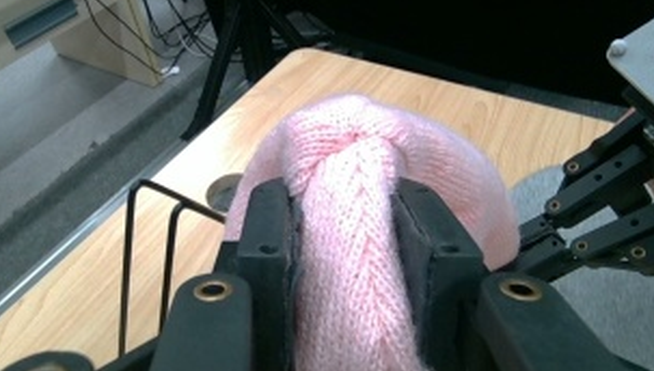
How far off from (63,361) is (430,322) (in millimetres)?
55

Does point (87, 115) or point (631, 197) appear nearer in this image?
point (631, 197)

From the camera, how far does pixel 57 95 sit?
1.586 meters

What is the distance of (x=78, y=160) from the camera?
1349 millimetres

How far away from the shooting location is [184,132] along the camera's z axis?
4.622 feet

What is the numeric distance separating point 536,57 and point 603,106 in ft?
0.712

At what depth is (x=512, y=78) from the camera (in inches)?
53.58

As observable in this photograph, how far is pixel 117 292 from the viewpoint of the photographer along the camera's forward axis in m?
0.365

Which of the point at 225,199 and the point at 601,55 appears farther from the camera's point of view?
the point at 601,55

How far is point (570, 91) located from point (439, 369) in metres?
1.400

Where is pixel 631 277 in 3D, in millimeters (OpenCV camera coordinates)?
(218, 66, 352)

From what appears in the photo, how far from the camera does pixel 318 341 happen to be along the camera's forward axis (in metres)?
0.083

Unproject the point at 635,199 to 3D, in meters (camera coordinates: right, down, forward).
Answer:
(0.154, 0.007, 0.246)

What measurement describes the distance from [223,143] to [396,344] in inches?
16.80

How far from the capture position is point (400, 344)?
0.080 m

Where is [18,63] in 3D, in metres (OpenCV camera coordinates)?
(-1.215, -0.481, 1.751)

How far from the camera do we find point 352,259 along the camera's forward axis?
88 mm

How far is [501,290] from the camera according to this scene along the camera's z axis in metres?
0.071

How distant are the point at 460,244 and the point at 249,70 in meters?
1.519

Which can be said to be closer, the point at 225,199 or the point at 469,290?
the point at 469,290

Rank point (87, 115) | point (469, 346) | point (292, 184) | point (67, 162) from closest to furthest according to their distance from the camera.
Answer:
1. point (469, 346)
2. point (292, 184)
3. point (67, 162)
4. point (87, 115)

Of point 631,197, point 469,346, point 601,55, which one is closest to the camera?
point 469,346
